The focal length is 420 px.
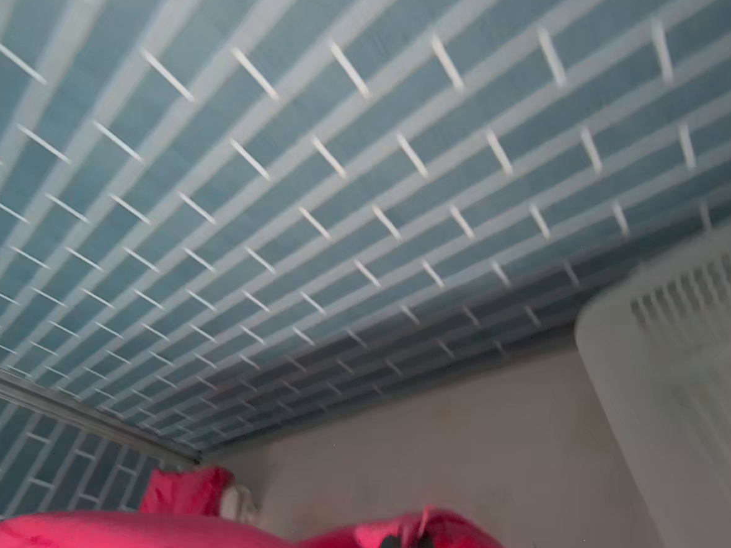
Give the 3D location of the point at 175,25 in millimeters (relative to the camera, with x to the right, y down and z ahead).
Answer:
(-136, -167, 337)

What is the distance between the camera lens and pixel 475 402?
51.2 cm

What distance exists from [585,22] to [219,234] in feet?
1.25

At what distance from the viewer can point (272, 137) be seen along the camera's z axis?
15.16 inches

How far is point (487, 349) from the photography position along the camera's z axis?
1.803ft

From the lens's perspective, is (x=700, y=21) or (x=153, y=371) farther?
(x=153, y=371)

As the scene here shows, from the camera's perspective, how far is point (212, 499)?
2.186 ft

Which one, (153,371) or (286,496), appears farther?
(153,371)

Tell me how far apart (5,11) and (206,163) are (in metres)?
0.16

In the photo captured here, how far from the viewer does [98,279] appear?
1.853 feet

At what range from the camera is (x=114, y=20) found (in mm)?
342

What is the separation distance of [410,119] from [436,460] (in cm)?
37.1

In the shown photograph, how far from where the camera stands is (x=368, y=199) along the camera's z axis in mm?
413

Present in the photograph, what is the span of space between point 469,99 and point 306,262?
0.24 m

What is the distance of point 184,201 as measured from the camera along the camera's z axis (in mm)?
452

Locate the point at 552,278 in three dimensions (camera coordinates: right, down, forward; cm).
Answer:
(20.7, 0.6, 44.6)

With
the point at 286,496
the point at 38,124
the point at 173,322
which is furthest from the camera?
the point at 286,496

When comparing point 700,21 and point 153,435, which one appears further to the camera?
point 153,435

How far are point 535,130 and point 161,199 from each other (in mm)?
364

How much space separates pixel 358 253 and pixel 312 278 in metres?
0.07

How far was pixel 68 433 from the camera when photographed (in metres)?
0.83

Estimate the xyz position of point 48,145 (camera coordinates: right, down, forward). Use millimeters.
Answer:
(-293, -109, 430)

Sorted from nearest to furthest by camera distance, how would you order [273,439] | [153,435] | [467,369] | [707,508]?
1. [707,508]
2. [467,369]
3. [273,439]
4. [153,435]
